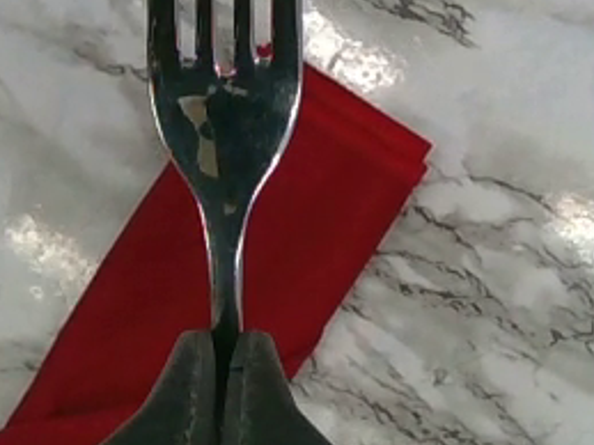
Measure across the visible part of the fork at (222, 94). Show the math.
Physical size ≈ 2.2 cm
Edges: (152, 94), (299, 94)
Apparent size = 299 − 152 = 147 px
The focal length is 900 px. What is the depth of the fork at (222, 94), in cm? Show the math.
Depth = focal length × physical size ÷ apparent size = 900 × 2.2 ÷ 147 = 13.5 cm
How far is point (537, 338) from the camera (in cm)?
31.6
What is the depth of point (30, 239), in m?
0.348
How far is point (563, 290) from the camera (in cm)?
31.4
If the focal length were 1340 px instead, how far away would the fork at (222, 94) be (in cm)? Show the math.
Depth = focal length × physical size ÷ apparent size = 1340 × 2.2 ÷ 147 = 20.1 cm
